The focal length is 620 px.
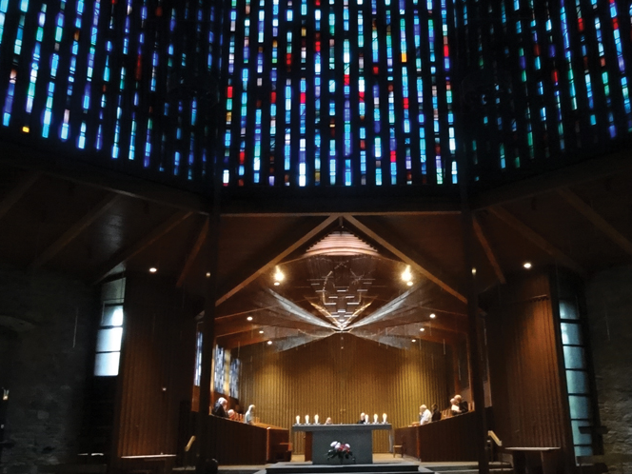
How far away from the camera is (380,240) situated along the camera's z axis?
39.7 feet

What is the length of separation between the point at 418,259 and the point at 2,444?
8.06 metres

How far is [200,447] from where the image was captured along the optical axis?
35.3ft

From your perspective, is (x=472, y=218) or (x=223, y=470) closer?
(x=472, y=218)

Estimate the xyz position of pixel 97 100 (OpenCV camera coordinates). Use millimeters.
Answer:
(-3701, -2324, 10712)

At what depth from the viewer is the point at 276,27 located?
12.7 meters

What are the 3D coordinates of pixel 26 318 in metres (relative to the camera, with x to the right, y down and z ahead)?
(-5.60, 1.57, 12.32)

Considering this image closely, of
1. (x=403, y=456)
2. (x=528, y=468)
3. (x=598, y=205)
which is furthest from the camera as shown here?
(x=403, y=456)

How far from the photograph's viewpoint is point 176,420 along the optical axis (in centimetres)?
1375

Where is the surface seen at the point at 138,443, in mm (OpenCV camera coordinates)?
(-3606, 4200, 12872)

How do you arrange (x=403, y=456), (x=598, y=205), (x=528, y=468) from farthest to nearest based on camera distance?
1. (x=403, y=456)
2. (x=528, y=468)
3. (x=598, y=205)

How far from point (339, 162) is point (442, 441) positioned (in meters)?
8.53

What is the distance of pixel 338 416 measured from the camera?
20796mm

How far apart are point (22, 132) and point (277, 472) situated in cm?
749

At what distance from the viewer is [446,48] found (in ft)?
40.5

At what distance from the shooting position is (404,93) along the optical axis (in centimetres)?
1199

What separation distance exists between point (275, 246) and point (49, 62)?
513 centimetres

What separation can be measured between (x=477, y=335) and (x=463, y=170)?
3.02 metres

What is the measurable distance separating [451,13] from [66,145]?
788 centimetres

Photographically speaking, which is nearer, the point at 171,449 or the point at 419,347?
the point at 171,449

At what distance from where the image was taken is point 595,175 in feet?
31.6

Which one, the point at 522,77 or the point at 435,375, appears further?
the point at 435,375

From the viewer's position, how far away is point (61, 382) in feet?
41.6
